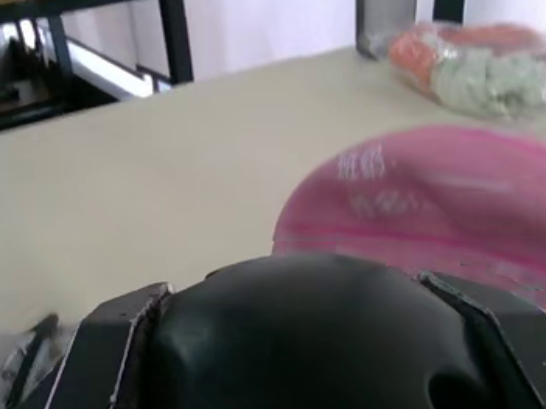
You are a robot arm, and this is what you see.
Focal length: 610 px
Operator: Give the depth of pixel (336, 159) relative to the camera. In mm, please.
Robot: Roughly 306 mm.
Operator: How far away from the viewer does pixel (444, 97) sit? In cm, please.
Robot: Roughly 68.7 cm.
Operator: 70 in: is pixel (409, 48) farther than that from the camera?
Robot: No.
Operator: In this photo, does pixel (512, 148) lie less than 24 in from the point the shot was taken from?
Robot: Yes.
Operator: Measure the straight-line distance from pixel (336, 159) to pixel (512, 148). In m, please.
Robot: Roughly 0.085 m.
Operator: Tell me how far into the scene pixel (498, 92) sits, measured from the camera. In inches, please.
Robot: Roughly 25.5 in.
